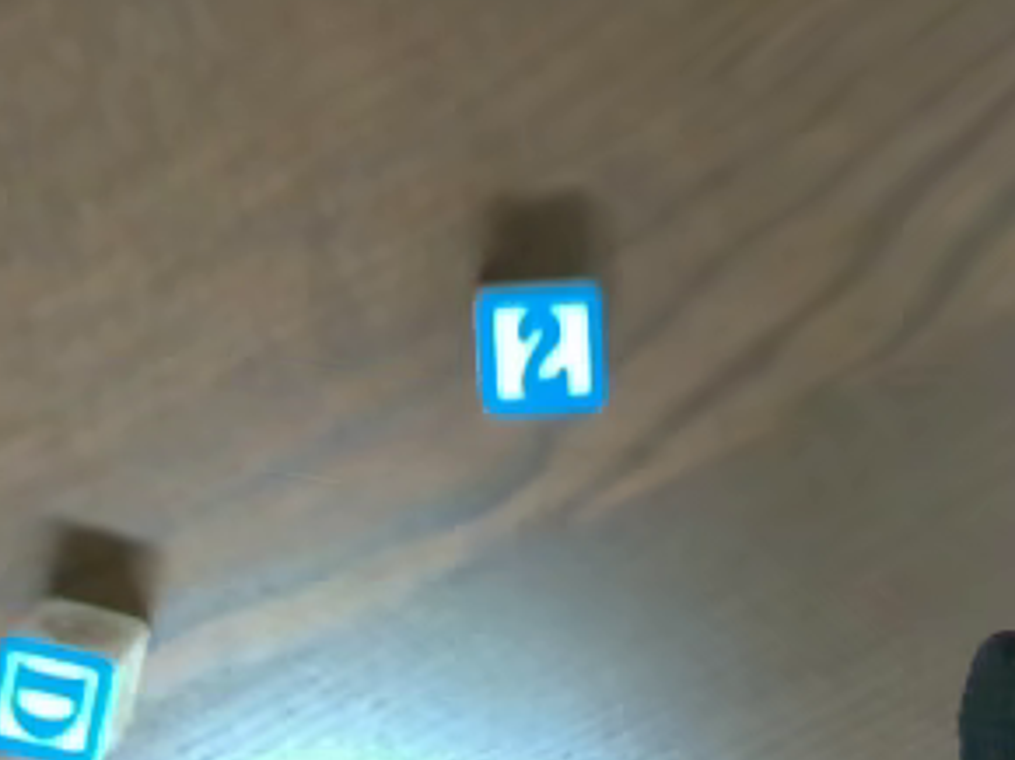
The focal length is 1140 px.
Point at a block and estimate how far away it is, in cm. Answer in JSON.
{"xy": [537, 320], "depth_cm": 27.1}
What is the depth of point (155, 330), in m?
0.305
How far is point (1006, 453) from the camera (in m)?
0.300
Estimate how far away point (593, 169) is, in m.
0.299
